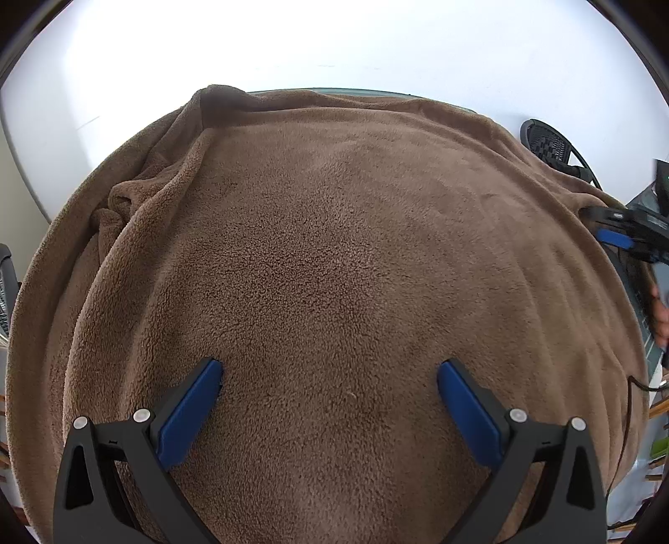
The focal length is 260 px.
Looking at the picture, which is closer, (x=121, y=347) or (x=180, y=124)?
(x=121, y=347)

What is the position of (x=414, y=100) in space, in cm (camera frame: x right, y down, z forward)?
(13.3, -29.1, 31.7)

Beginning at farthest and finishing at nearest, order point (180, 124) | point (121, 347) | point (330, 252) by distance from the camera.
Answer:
1. point (180, 124)
2. point (330, 252)
3. point (121, 347)

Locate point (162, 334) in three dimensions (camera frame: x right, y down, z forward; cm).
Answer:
(-8.1, 2.5, 10.5)

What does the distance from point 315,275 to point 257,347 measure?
0.049 m

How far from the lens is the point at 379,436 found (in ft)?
0.306

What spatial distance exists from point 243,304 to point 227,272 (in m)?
0.024

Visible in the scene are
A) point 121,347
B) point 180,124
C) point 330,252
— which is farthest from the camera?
point 180,124

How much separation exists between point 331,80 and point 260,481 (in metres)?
0.701

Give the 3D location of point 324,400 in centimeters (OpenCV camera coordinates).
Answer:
(-0.2, 4.9, 10.1)

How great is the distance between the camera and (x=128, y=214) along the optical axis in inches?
5.77

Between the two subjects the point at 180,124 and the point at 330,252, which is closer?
the point at 330,252

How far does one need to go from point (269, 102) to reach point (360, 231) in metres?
0.254

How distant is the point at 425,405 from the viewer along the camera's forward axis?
0.103 meters

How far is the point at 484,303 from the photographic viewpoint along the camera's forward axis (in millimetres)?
137

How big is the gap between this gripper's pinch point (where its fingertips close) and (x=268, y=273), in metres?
0.053

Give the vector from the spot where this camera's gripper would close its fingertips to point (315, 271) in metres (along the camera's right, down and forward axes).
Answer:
(-0.007, -0.041, 0.009)

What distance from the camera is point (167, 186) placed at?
0.511 ft

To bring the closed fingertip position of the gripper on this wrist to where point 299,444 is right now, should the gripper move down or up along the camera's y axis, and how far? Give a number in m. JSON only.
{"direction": "down", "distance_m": 0.030}

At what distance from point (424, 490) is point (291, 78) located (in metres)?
0.707

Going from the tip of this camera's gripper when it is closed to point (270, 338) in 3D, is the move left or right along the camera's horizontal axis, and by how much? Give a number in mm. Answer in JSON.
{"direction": "left", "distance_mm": 27}

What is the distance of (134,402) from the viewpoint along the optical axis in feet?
0.261

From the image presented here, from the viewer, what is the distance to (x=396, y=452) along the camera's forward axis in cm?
8.9

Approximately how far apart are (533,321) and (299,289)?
0.149 m

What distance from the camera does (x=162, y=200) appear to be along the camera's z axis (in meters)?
0.144

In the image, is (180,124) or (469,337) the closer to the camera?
(469,337)

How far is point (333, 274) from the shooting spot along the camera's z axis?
5.46 inches
